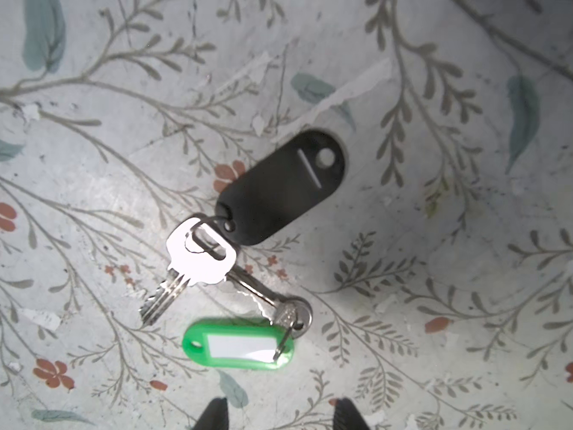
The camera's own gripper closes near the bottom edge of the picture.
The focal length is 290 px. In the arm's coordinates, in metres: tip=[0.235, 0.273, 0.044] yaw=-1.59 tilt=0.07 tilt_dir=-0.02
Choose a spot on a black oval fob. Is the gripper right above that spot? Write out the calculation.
Black oval fob: pixel (282, 186)
Spot straight below the gripper: (279, 347)
Error right in the image ≈ 0.002 m
Error up in the image ≈ 0.064 m
Image right, in the arm's axes = (cos(yaw), sin(yaw)) = (cos(-1.59), sin(-1.59)) = (-0.019, -1.000)
Image up, in the arm's axes = (-sin(yaw), cos(yaw)) = (1.000, -0.019)
Move = error right · image right + error up · image up = 0.002 · (-0.019, -1.000) + 0.064 · (1.000, -0.019) = (0.064, -0.003) m
New position = tip + move = (0.235, 0.273) + (0.064, -0.003) = (0.299, 0.270) m
Distance to move = √(0.064² + (-0.003)²) = 0.064 m
Lined up (within 0.02 m)? 0.064 ≥ 0.02, so no
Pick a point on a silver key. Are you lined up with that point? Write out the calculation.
Silver key: pixel (198, 254)
Spot straight below the gripper: (279, 347)
Error right in the image ≈ -0.030 m
Error up in the image ≈ 0.040 m
Image right, in the arm's axes = (cos(yaw), sin(yaw)) = (cos(-1.59), sin(-1.59)) = (-0.019, -1.000)
Image up, in the arm's axes = (-sin(yaw), cos(yaw)) = (1.000, -0.019)
Move = error right · image right + error up · image up = -0.030 · (-0.019, -1.000) + 0.040 · (1.000, -0.019) = (0.041, 0.029) m
New position = tip + move = (0.235, 0.273) + (0.041, 0.029) = (0.276, 0.302) m
Distance to move = √(0.041² + 0.029²) = 0.050 m
Lined up (within 0.02 m)? 0.050 ≥ 0.02, so no
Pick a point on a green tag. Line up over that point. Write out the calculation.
Green tag: pixel (238, 344)
Spot straight below the gripper: (279, 347)
Error right in the image ≈ -0.017 m
Error up in the image ≈ 0.002 m
Image right, in the arm's axes = (cos(yaw), sin(yaw)) = (cos(-1.59), sin(-1.59)) = (-0.019, -1.000)
Image up, in the arm's axes = (-sin(yaw), cos(yaw)) = (1.000, -0.019)
Move = error right · image right + error up · image up = -0.017 · (-0.019, -1.000) + 0.002 · (1.000, -0.019) = (0.002, 0.017) m
New position = tip + move = (0.235, 0.273) + (0.002, 0.017) = (0.237, 0.290) m
Distance to move = √(0.002² + 0.017²) = 0.017 m
Lined up to begin with (within 0.02 m)? 0.017 < 0.02, so yes
